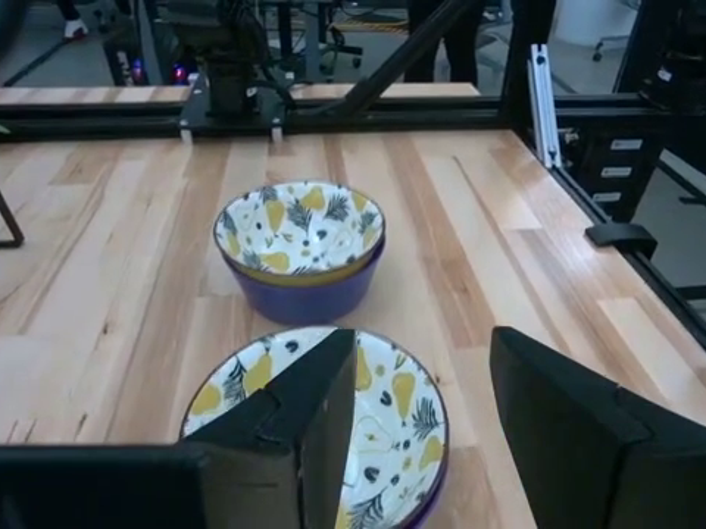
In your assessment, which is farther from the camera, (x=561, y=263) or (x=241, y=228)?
(x=561, y=263)

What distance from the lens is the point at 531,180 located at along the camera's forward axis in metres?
0.521

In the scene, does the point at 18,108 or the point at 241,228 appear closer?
the point at 241,228

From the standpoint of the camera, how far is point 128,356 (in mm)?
326

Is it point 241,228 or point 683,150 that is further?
point 683,150

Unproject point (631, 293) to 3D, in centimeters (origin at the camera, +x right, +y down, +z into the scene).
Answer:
(22.8, 2.3, 37.3)

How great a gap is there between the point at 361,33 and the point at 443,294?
3498 millimetres

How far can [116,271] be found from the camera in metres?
0.398

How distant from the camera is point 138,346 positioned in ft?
1.092

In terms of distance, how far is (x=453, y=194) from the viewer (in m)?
0.494

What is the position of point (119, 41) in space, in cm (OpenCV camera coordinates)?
(-112.0, -107.5, 236.7)

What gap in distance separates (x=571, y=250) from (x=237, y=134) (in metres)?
0.409

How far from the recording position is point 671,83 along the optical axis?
0.620 metres

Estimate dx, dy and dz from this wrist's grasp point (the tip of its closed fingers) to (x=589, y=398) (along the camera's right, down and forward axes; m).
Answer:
(0.018, 0.000, -0.040)

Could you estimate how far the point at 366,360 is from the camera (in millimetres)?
262

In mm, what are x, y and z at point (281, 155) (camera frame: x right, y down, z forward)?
(-83, -128, 566)

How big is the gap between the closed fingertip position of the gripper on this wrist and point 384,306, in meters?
0.255

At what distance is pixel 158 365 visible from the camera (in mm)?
320

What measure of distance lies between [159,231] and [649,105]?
657 mm

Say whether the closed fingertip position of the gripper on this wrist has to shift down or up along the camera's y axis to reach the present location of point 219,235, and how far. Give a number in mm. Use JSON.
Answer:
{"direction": "up", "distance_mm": 40}

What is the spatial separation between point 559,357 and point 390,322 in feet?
0.869

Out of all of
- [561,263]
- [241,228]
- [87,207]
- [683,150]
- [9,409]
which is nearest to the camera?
[9,409]

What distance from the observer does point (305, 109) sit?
2.002 ft

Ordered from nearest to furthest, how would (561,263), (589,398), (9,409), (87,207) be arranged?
1. (589,398)
2. (9,409)
3. (561,263)
4. (87,207)

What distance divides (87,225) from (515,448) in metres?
0.455

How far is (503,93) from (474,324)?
1.273 ft

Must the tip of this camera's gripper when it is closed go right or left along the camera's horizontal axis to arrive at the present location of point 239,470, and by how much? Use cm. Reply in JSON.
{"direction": "left", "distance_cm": 2.7}
